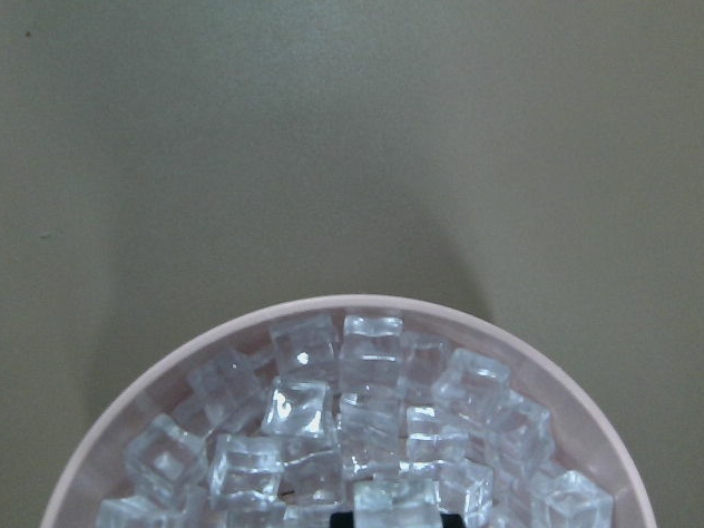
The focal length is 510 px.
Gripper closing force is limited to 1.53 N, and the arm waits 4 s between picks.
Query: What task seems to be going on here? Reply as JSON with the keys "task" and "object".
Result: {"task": "picking up or placing a piece at a round container", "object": "clear cube"}
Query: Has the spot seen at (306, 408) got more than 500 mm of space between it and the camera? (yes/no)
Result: no
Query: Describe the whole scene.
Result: A round, pale pink container full of clear, cube-shaped pieces sits on a plain greyish-brown surface. One clear piece is at the bottom edge of the view, with dark gripper tips beside it. The rest of the surface is mostly bare, apart from a few tiny dark specks.
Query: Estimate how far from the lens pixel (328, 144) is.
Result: approximately 254 mm
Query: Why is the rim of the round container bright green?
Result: The rim isn't green; it is pale pink.
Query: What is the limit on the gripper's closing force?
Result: The gripper's closing force is limited to 1.53 N.
